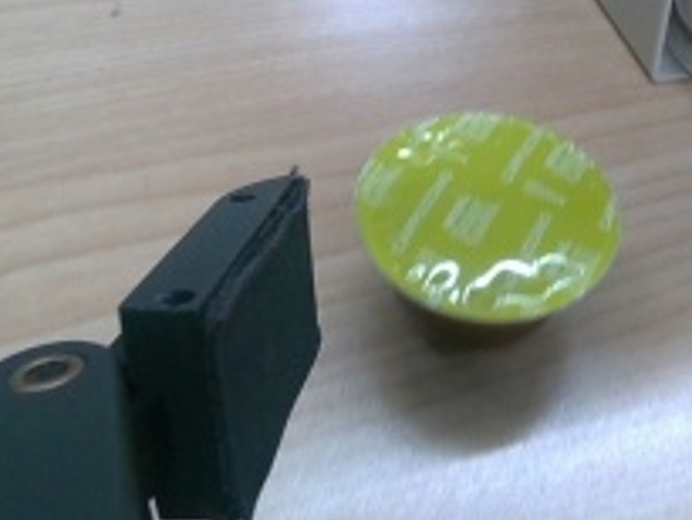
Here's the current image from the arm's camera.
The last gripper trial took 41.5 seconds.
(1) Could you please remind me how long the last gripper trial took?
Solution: The last gripper trial took 41.5 seconds.
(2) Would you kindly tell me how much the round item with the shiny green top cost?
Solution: I'm afraid the photo doesn't show its price, so I can't tell.
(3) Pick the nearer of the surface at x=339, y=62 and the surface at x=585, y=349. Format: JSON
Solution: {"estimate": "surface at x=585, y=349"}
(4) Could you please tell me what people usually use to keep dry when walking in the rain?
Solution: An umbrella or a raincoat
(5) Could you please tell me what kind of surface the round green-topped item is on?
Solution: A light wood-grain surface
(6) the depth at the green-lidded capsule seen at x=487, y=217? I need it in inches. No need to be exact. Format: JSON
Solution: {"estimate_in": 6}
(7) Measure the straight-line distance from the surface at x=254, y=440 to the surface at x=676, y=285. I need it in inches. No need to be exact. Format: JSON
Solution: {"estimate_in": 5}
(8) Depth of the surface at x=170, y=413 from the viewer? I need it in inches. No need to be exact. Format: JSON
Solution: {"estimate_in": 3}
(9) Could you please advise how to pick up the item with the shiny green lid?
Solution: Grip it gently by the sides, without piercing the lid
